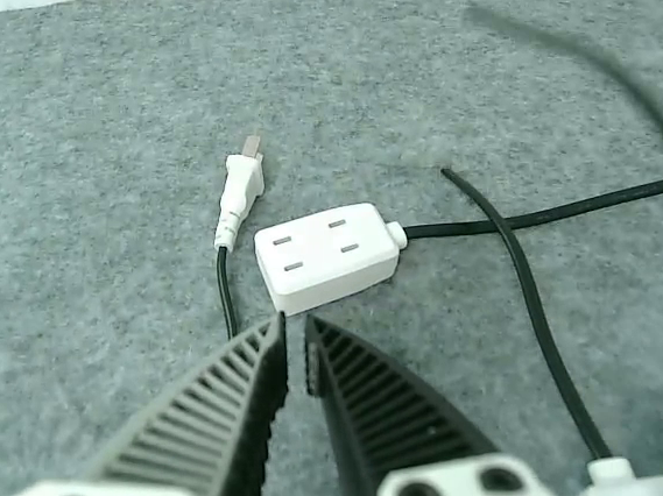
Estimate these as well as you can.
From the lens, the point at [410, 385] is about 9.8 centimetres away.
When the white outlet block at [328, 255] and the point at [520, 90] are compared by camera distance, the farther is the point at [520, 90].
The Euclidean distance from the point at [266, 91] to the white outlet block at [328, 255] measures 11.5 centimetres.
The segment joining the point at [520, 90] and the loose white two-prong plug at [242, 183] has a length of 14.2 centimetres.
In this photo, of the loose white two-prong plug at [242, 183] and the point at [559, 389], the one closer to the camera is the point at [559, 389].
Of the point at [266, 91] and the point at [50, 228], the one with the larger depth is the point at [266, 91].
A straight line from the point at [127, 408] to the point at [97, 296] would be 4.2 centimetres long.
